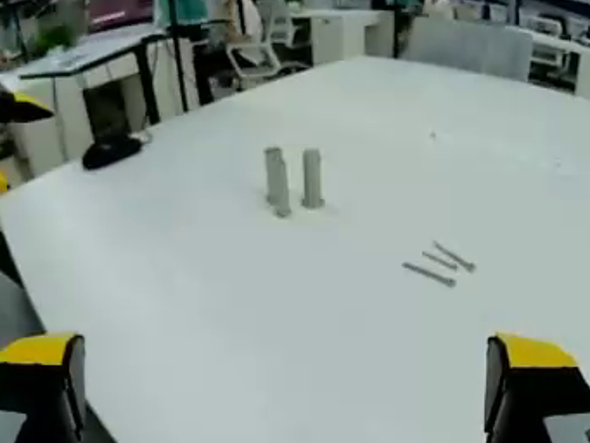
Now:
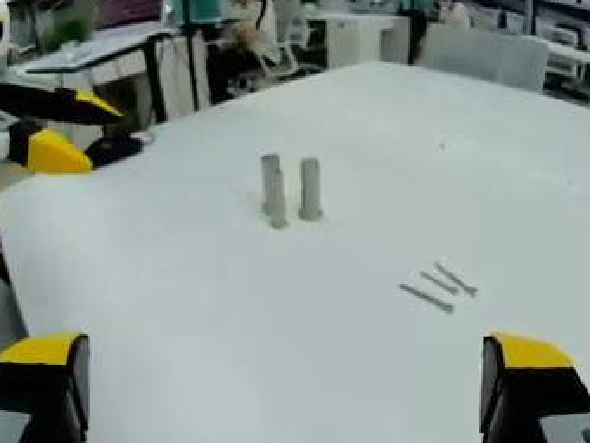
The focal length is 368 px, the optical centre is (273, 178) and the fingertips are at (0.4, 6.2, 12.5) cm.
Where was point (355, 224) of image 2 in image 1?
[356, 211]
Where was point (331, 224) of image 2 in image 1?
[333, 211]
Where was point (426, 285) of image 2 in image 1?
[427, 262]
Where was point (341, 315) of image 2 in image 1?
[349, 296]
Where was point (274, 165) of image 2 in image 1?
[277, 157]
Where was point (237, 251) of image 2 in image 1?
[245, 241]
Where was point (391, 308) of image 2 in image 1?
[395, 291]
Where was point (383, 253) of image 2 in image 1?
[383, 237]
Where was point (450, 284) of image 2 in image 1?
[450, 262]
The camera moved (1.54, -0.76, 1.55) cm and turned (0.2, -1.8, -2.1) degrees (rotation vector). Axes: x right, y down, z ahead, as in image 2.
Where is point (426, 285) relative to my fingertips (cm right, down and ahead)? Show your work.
Match in image 1: (427, 262)
Lens distortion: too large to triangulate
Estimated depth ≈ 28.8 cm
Right of the camera ≈ 13.2 cm
Down from the camera ≈ 9.2 cm
Offset = (right, down, depth) - fingertips = (13.2, 9.2, 28.8) - (0.4, 6.2, 12.5) = (12.8, 3.0, 16.3) cm
Between the fingers? no
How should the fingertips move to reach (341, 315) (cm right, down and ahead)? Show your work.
Match in image 1: (349, 296)
Lens distortion: small
With the camera's turn undone = (349, 296) rotated by (-0.2, 1.8, 2.1) degrees = (357, 301)
Shift in x = 357 - 341 = 16 px
Pixels from centre = 357 - 273 = 84 px
Depth = (focal length · move right - pixels from centre · move ahead) / shift = (368 · 1.54 - 84 · 1.55) / 16 = (566.72 - 130.2) / 16 = 436.52 / 16 = 27.3 cm
Right of the camera ≈ 5.4 cm
Down from the camera ≈ 10.9 cm
Offset = (right, down, depth) - fingertips = (5.4, 10.9, 27.3) - (0.4, 6.2, 12.5) = (5.0, 4.7, 14.8) cm
Between the fingers? no
